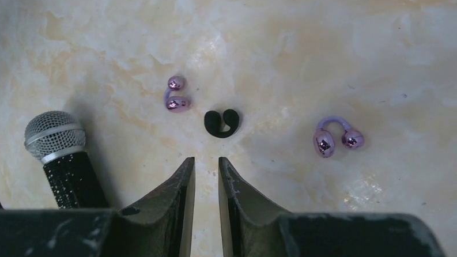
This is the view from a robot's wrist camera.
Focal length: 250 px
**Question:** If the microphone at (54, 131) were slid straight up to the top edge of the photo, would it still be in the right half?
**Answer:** no

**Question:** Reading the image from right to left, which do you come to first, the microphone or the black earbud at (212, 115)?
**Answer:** the black earbud

